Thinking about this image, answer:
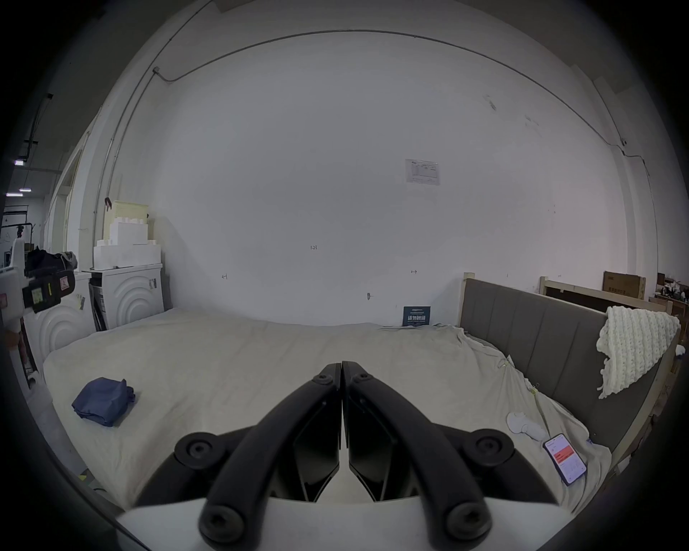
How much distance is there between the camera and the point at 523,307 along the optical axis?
0.568 meters

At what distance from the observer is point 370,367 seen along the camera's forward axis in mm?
706

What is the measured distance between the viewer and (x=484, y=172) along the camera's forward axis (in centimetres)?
108.0

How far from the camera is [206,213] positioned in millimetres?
1218

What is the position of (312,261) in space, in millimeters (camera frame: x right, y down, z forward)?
(-196, -87, 1214)

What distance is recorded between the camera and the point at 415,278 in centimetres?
119.3

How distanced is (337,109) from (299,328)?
1.448m

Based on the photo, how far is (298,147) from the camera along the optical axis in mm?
1140

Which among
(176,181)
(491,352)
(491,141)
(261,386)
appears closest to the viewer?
(261,386)

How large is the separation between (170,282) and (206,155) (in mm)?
1070

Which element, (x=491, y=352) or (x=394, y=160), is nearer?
(x=491, y=352)

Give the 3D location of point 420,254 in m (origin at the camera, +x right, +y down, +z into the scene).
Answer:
(0.454, -0.130, 1.177)

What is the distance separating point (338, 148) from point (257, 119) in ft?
2.289

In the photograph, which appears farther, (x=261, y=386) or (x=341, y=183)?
(x=341, y=183)

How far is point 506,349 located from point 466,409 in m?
0.382

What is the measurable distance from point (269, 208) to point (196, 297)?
2.915ft

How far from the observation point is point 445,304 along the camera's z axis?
119.5cm

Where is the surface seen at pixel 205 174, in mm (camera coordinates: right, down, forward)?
(-1054, -767, 1187)

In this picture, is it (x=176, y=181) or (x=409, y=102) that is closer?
(x=409, y=102)

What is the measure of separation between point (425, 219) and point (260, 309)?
119.3cm

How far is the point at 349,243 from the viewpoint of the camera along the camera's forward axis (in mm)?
1192

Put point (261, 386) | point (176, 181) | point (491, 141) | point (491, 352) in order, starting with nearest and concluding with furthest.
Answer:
point (261, 386) → point (491, 352) → point (491, 141) → point (176, 181)

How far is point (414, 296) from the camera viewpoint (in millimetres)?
1203
